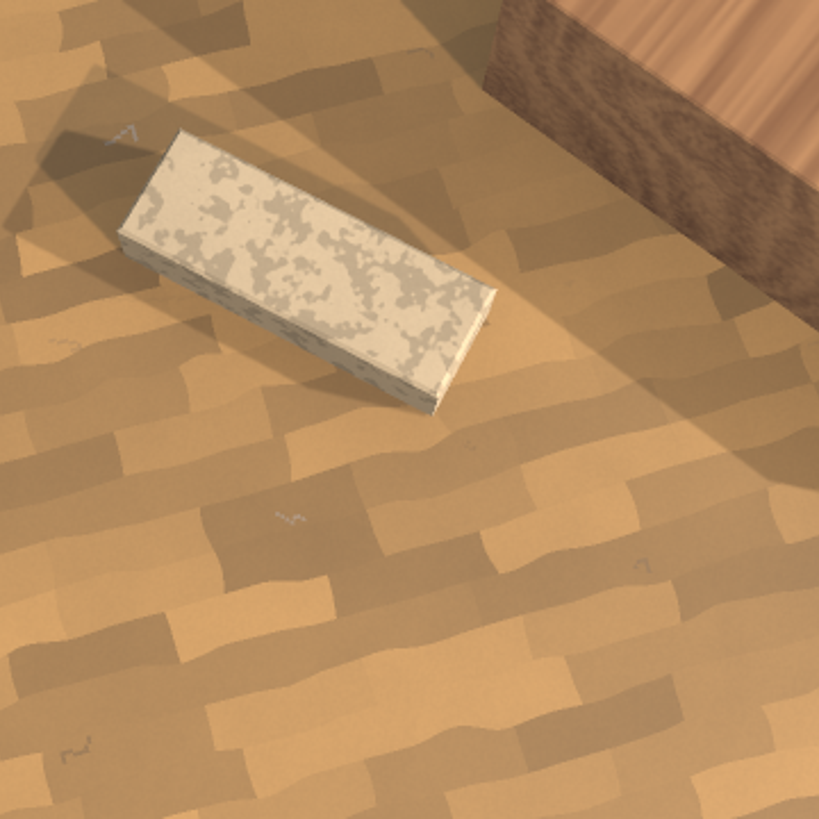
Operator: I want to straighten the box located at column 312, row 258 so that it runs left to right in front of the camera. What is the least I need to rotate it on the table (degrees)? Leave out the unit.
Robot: 28
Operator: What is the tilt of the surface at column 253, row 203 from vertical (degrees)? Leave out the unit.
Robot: 90
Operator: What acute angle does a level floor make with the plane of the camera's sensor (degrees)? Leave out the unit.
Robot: 14
